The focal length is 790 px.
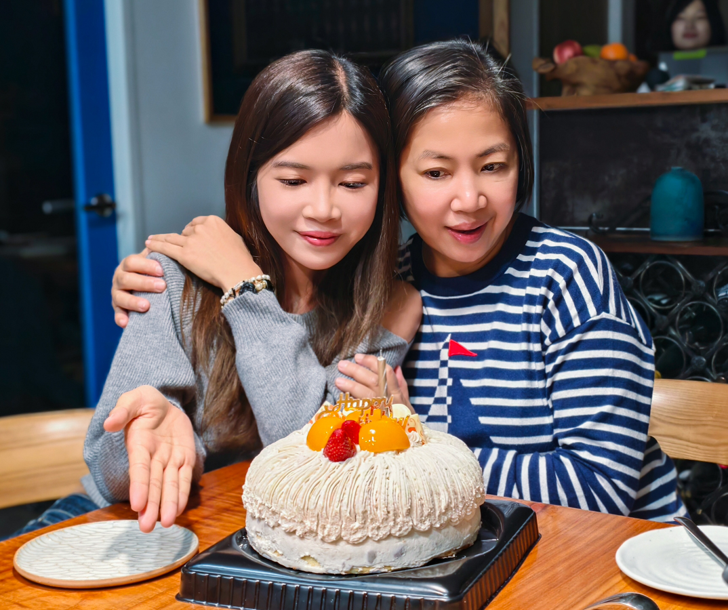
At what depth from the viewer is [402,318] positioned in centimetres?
129

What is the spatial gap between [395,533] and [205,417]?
0.55 m

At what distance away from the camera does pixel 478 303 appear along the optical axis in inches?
50.4

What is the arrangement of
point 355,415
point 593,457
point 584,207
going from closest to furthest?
point 355,415
point 593,457
point 584,207

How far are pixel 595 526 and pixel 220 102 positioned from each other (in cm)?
270

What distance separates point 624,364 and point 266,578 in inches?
24.7

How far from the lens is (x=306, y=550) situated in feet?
2.49

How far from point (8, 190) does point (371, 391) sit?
345 cm

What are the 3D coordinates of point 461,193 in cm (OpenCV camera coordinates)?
(14, -16, 114)

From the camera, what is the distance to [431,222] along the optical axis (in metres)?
1.19

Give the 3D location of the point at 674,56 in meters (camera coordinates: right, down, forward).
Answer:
(0.93, -0.75, 2.37)

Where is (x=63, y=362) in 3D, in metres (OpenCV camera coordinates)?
(-1.46, 0.28, 3.85)

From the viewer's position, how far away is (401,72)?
123cm

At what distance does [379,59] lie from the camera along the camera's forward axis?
275 centimetres

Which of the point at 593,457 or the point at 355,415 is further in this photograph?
the point at 593,457

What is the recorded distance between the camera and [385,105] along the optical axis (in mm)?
1213

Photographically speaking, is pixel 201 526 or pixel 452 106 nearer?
pixel 201 526

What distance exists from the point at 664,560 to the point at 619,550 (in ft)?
0.14

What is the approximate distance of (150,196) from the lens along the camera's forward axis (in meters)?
3.05

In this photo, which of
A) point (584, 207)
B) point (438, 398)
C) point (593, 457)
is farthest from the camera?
point (584, 207)

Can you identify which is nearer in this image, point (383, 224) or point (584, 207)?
point (383, 224)

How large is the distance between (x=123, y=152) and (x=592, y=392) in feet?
7.54

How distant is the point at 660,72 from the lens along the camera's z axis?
2.04 meters
